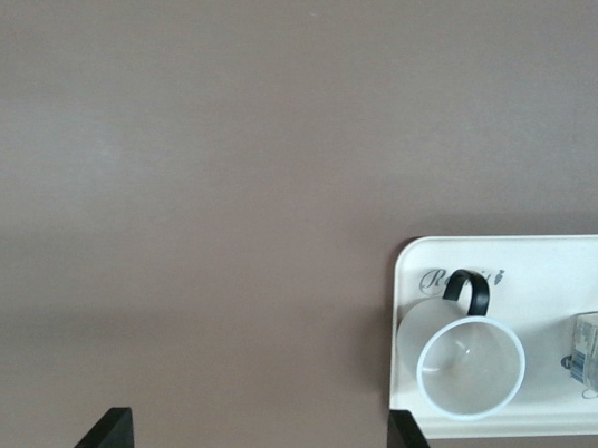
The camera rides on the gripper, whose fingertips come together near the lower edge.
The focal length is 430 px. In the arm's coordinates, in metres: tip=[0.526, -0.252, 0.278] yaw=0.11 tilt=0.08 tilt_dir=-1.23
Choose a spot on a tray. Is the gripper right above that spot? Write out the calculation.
Tray: pixel (547, 279)
Going straight down, the gripper lands at: (271, 286)
Error right in the picture ≈ 0.285 m
Error up in the picture ≈ 0.001 m
Picture right, in the arm's axes = (cos(yaw), sin(yaw)) = (cos(0.11), sin(0.11)) = (0.994, 0.110)
Picture up, in the arm's axes = (-sin(yaw), cos(yaw)) = (-0.110, 0.994)
Move = error right * picture right + error up * picture up = 0.285 * (0.994, 0.110) + 0.001 * (-0.110, 0.994) = (0.283, 0.032) m
Target = tip + move = (0.526, -0.252) + (0.283, 0.032) = (0.809, -0.220) m
Length of the move = sqrt(0.283^2 + 0.032^2) = 0.285 m
Lined up (within 0.02 m)? 0.285 >= 0.02, so no
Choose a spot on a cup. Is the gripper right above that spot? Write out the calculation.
Cup: pixel (465, 360)
Going straight down, the gripper lands at: (271, 286)
Error right in the picture ≈ 0.200 m
Error up in the picture ≈ -0.082 m
Picture right, in the arm's axes = (cos(yaw), sin(yaw)) = (cos(0.11), sin(0.11)) = (0.994, 0.110)
Picture up, in the arm's axes = (-sin(yaw), cos(yaw)) = (-0.110, 0.994)
Move = error right * picture right + error up * picture up = 0.200 * (0.994, 0.110) + (-0.082) * (-0.110, 0.994) = (0.208, -0.060) m
Target = tip + move = (0.526, -0.252) + (0.208, -0.060) = (0.734, -0.312) m
Length of the move = sqrt(0.208^2 + (-0.060)^2) = 0.216 m
Lined up (within 0.02 m)? 0.216 >= 0.02, so no
